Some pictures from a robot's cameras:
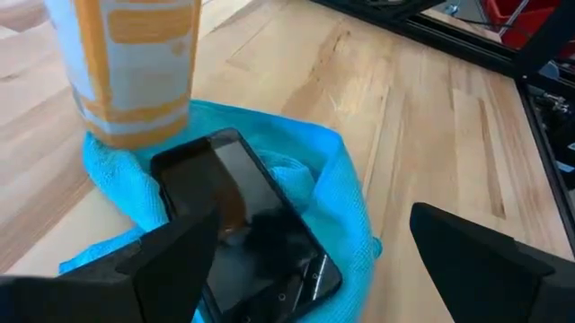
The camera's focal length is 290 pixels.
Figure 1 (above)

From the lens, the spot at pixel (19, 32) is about 295 millimetres away.
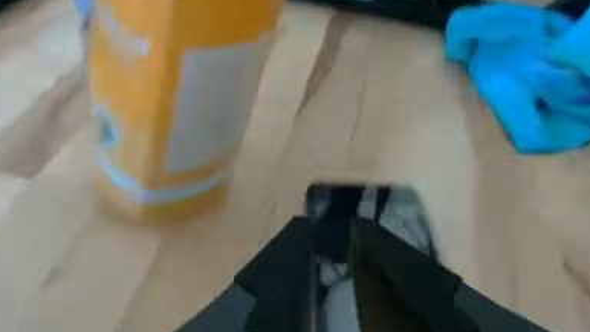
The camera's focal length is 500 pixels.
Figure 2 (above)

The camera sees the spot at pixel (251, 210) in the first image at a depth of 195 millimetres.
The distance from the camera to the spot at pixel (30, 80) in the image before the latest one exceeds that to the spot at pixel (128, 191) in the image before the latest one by 63 millimetres.
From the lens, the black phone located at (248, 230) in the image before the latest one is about 186 millimetres away.
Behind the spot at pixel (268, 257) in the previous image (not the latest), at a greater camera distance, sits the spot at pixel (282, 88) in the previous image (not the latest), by 161 millimetres.
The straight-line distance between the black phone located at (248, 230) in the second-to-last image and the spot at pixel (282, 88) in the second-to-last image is 200 millimetres.
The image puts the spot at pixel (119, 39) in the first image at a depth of 160 millimetres.
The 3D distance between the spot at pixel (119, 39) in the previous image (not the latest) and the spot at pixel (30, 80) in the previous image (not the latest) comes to 170 millimetres.
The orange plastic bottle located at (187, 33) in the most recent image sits 201 millimetres from the camera.
